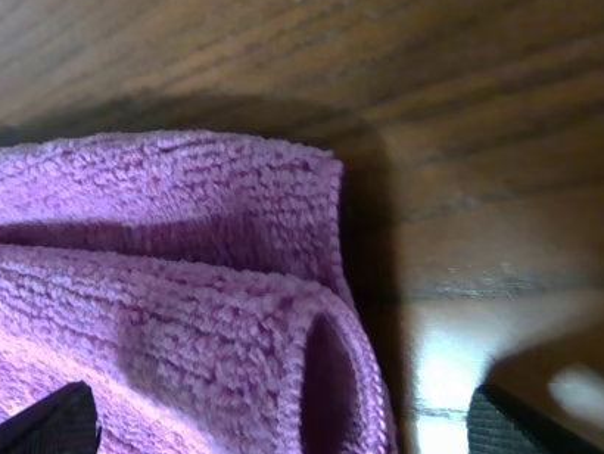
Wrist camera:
[request] distance gripper fingertips→the purple cloth seen at 117,257 in centimetres? No need to be exact. Just the number.
[reply] 6
